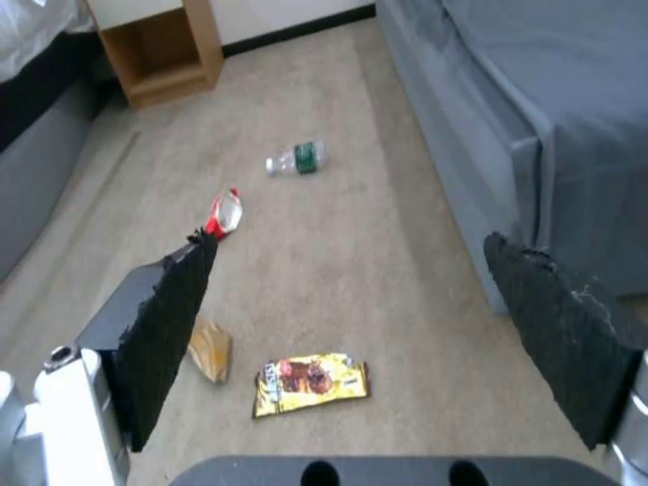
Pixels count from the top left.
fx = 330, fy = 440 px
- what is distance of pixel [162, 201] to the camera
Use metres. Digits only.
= 1.020
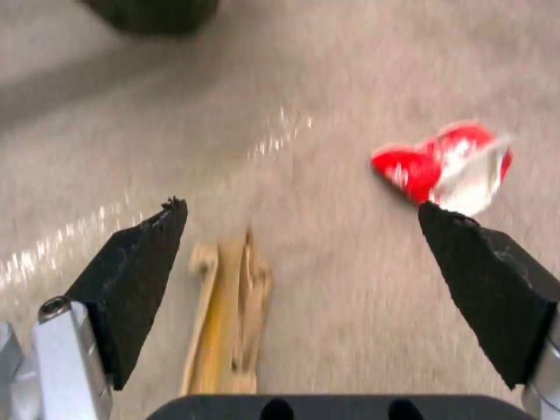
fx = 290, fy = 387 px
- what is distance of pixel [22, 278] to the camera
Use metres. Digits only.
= 0.253
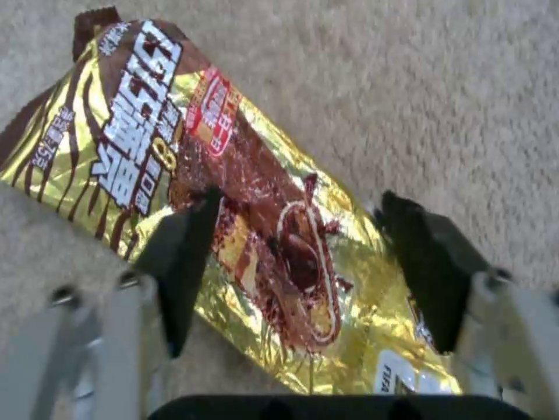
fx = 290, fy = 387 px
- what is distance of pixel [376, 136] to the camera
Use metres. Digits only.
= 0.137
